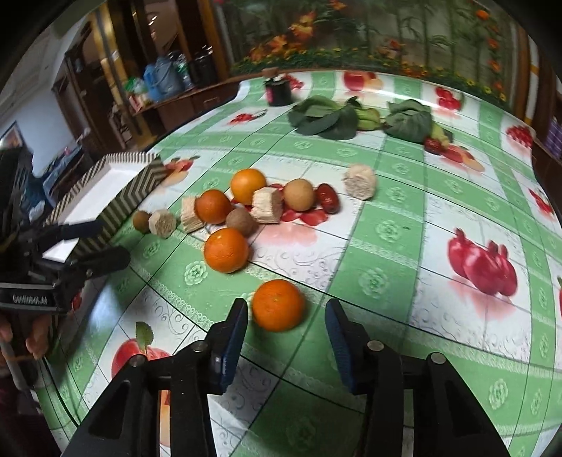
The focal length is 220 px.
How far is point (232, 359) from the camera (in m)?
0.074
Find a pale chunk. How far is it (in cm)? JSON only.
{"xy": [358, 177], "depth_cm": 16.2}
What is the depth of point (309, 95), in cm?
40.6
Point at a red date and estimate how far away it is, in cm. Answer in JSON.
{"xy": [327, 199], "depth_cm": 16.6}
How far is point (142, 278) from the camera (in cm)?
16.5
